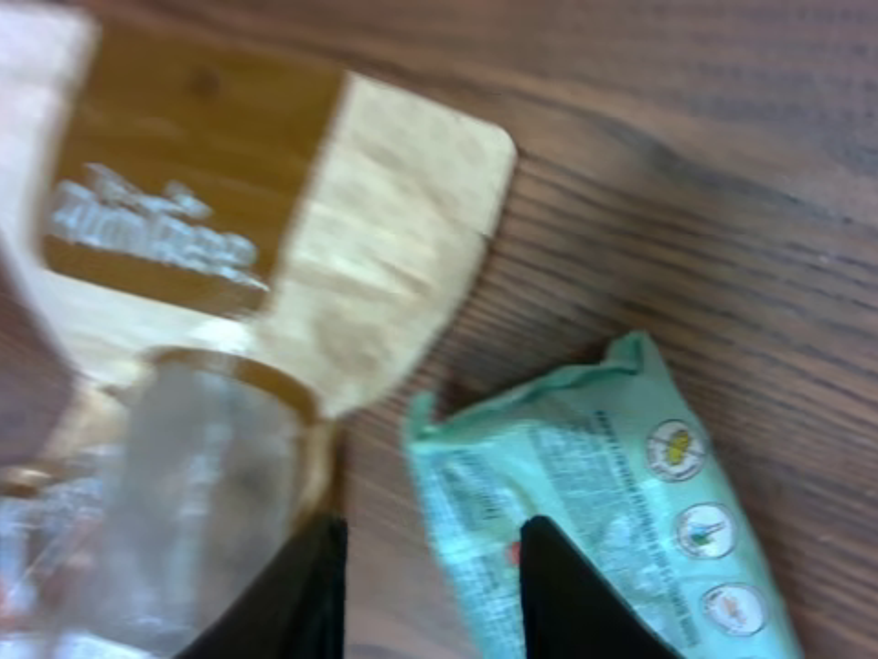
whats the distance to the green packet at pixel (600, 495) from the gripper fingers It measures 4.8cm.
